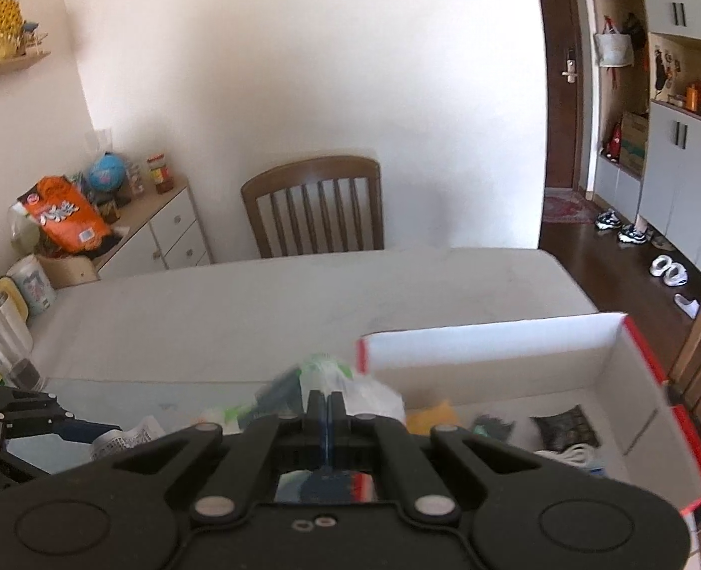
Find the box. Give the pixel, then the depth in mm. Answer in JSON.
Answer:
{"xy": [510, 340], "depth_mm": 325}

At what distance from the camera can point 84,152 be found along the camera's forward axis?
1056 millimetres

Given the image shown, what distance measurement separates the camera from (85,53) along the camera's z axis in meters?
0.911

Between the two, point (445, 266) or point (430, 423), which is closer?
point (430, 423)

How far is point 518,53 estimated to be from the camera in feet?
3.066

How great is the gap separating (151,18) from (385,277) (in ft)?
3.842

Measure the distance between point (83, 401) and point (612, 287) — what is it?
7.189 feet

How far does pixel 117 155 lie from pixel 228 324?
3.548 ft

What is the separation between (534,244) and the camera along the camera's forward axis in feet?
4.307

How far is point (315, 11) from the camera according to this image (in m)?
0.909

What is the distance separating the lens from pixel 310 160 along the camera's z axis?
1128 millimetres

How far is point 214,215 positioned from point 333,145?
1.671 feet

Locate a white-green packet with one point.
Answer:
(365,390)

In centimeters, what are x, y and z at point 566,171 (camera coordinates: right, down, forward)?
(178.7, -95.9, 262.8)

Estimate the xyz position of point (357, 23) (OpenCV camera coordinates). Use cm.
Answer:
(3.4, -79.2, 92.9)

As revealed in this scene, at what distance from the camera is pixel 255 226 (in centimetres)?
117.3

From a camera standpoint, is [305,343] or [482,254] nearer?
[305,343]

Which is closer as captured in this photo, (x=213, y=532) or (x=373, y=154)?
(x=213, y=532)

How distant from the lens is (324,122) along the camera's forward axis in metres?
1.118
